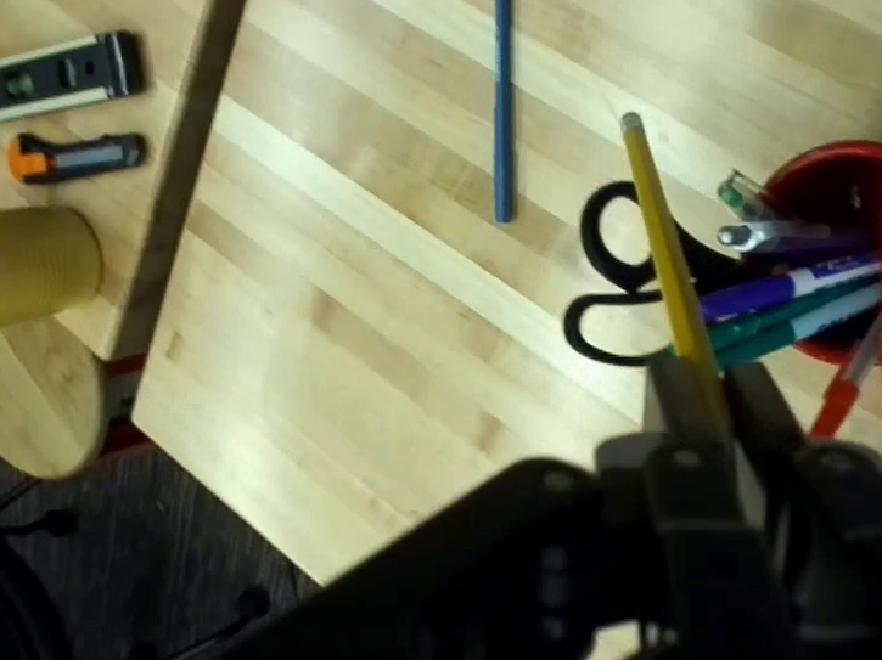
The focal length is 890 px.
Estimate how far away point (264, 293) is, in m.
0.616
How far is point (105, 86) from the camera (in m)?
0.611
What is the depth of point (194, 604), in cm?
215.8
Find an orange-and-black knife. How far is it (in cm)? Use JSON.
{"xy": [84, 157], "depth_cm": 64.5}
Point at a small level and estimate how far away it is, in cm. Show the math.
Position in the image: (22, 79)
Opposite edges: (36, 52), (48, 112)
Size in the image = sqrt((48 - 36)^2 + (112 - 52)^2) = 61 px
Real size ≈ 4.3 cm
Distance = focal length * real size / size in the image = 890 * 4.3 / 61 = 62.7 cm
